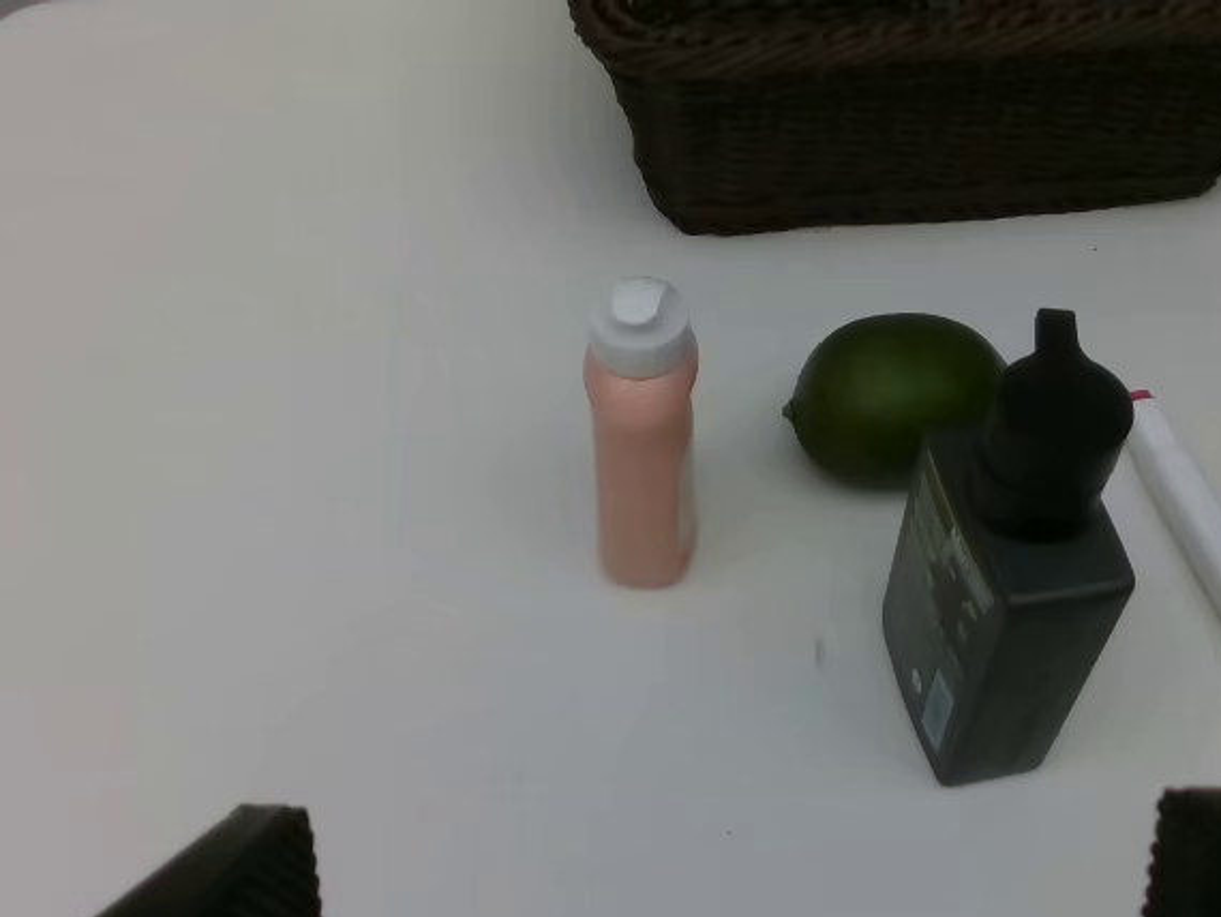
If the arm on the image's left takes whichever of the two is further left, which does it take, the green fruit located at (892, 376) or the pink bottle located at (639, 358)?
the pink bottle
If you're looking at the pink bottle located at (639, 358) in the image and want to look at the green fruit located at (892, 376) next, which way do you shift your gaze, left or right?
right
